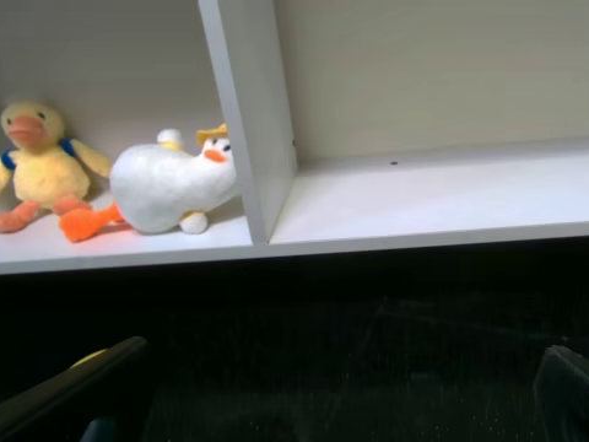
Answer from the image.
If someone looked at this image through the back of the sheet, on which side of the yellow duck seen at [31, 150] would they see the white goose seen at [176, 184], right or left? Answer: left
To slide the white divider seen at [250, 117] toward the yellow duck seen at [31, 150], which way should I push it, right or left, from the camera's view? Answer: left
Viewed upside down, would the white divider seen at [250, 117] look higher in the photo than the white goose seen at [176, 184]? Answer: no
